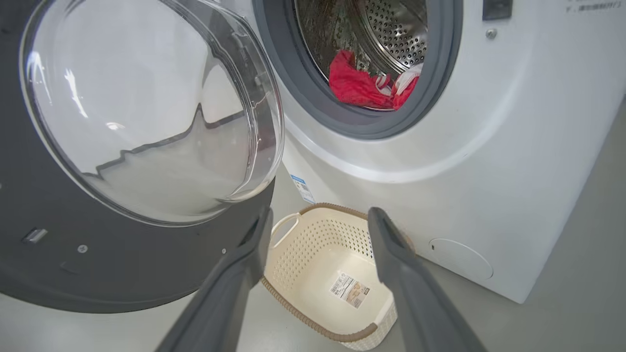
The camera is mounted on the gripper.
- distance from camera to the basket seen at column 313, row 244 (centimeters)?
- 60.5 cm
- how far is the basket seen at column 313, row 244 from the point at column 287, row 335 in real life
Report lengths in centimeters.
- 20.0 cm
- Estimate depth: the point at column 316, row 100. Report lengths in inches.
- 18.3 in
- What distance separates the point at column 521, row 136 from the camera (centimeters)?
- 22.4 cm
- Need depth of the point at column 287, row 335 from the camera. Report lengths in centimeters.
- 48.9 cm
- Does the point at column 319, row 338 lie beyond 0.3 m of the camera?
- yes
